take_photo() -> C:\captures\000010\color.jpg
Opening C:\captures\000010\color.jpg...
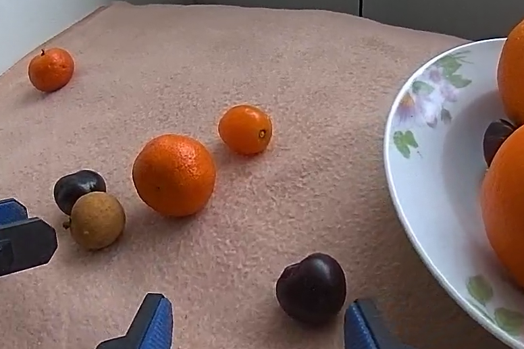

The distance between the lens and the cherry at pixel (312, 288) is 13.4 centimetres.
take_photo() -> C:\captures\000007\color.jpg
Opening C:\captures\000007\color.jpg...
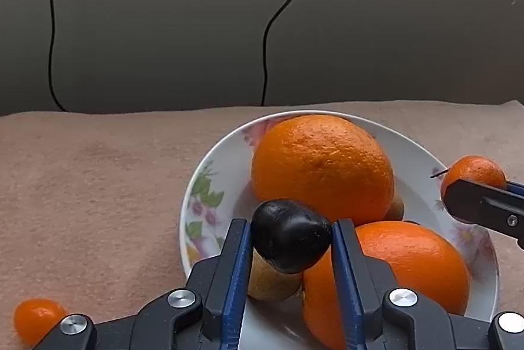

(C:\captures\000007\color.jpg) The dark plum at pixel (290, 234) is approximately 2.7 centimetres in width.
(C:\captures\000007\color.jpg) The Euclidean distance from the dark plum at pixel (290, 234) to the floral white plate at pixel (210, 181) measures 8.3 centimetres.
